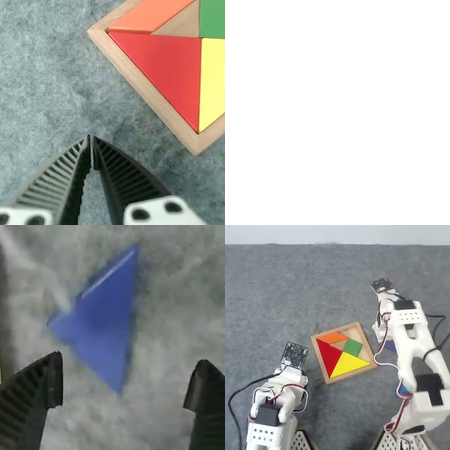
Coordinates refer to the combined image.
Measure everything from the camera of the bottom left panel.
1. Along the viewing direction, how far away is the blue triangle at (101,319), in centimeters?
~14.7 centimeters
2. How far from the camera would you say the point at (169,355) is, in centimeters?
~16.3 centimeters
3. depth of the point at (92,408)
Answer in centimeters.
~17.0 centimeters
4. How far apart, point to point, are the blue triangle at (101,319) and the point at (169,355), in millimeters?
~38 millimeters
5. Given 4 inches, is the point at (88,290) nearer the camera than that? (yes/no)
No
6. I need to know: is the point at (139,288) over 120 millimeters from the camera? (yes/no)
Yes
